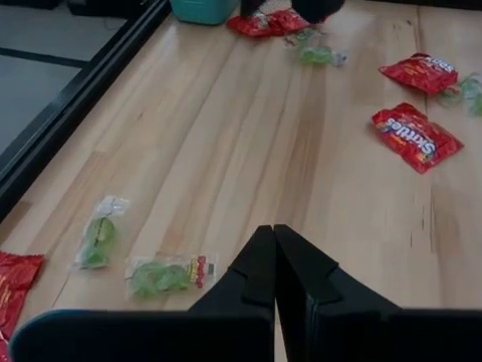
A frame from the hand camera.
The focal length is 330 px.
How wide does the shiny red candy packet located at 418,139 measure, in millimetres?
About 81 mm across.
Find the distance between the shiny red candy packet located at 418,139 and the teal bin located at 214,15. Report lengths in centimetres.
My estimate is 33.6 cm.
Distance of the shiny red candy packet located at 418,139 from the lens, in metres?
The shiny red candy packet located at 418,139 sits about 0.335 m away.
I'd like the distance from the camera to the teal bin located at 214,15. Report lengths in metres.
That's 0.483 m.
